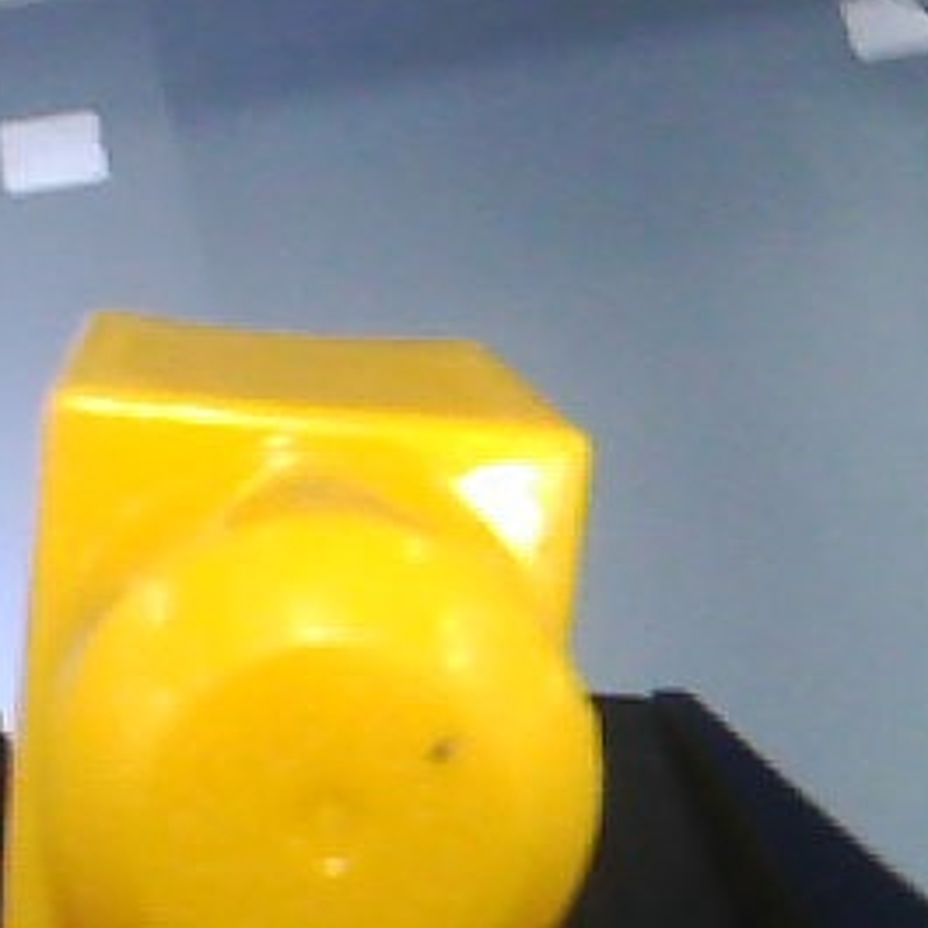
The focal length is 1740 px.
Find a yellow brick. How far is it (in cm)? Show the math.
Location: (306, 744)
Opposite edges: (10, 785), (593, 834)
Apparent size = √((593 − 10)² + (834 − 785)²) = 585 px
Real size ≈ 3.3 cm
Depth = focal length × real size ÷ apparent size = 1740 × 3.3 ÷ 585 = 9.8 cm
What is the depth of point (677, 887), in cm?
9.6
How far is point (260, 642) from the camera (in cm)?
9.2
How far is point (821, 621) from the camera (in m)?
1.162
